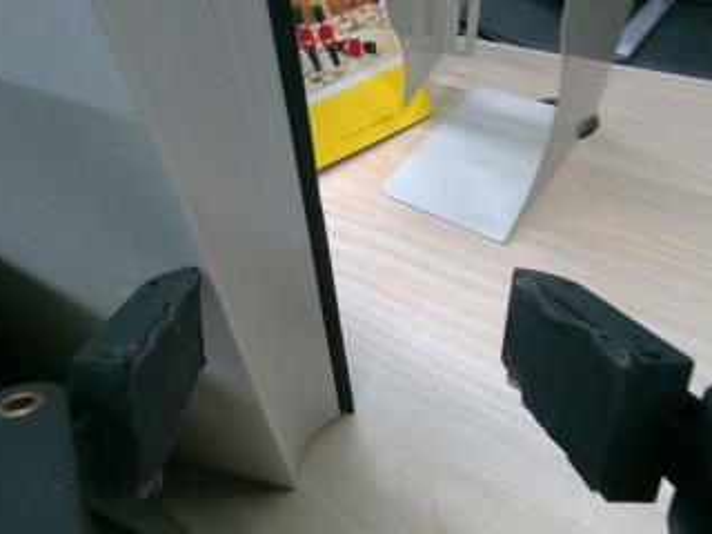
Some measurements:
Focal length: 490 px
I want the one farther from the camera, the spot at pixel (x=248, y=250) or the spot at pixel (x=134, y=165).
the spot at pixel (x=248, y=250)
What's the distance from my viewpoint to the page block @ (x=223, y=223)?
9.6 centimetres
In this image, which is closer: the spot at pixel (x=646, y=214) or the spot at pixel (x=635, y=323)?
the spot at pixel (x=635, y=323)
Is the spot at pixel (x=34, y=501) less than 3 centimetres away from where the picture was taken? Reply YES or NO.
NO
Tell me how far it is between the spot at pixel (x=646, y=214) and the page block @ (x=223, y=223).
26.3 centimetres
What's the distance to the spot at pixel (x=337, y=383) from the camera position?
20.1 centimetres
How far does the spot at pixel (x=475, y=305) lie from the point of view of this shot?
25.0 centimetres
